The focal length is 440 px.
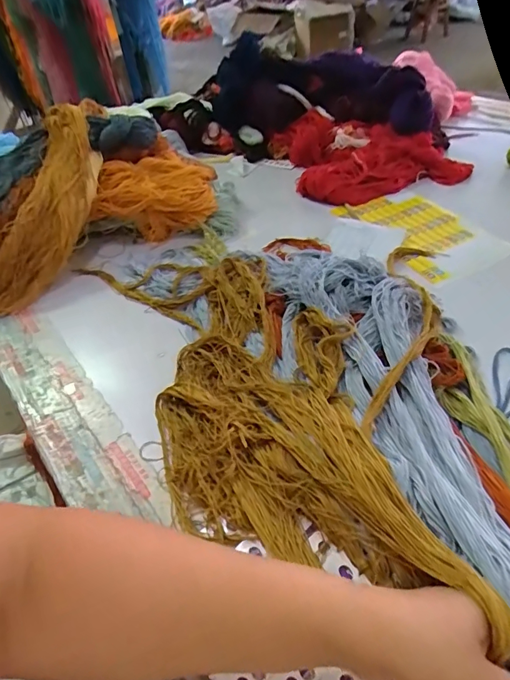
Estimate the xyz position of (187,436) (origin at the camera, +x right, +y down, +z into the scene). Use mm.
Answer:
(-68, 98, 452)

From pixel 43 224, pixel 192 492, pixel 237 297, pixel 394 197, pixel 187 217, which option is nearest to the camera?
pixel 192 492

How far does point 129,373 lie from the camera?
57.0cm

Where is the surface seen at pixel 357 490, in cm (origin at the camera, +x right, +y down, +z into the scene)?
(8.3, 12.2, 36.0)

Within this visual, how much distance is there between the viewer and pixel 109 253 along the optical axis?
74.0cm

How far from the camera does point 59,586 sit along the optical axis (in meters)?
0.243

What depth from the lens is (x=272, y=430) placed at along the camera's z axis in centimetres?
41.8

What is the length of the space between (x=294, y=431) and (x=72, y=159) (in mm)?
570

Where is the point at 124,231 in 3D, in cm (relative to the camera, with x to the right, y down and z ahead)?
(-22.3, -18.5, 75.8)

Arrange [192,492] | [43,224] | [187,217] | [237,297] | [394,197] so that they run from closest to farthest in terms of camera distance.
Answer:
[192,492] → [237,297] → [43,224] → [187,217] → [394,197]

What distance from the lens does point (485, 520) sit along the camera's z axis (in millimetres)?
337

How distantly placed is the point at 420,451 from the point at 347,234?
397mm

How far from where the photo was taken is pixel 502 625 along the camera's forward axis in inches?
10.61

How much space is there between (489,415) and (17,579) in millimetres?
406

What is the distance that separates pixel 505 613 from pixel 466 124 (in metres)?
0.997

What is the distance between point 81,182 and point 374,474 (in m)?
0.594

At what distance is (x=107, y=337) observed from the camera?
2.019 ft

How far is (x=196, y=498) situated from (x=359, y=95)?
2.790ft

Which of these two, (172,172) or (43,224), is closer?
(43,224)

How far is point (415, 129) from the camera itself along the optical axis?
2.769ft

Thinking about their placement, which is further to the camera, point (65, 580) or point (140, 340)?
point (140, 340)

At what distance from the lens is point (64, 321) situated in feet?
2.101

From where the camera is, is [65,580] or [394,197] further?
[394,197]
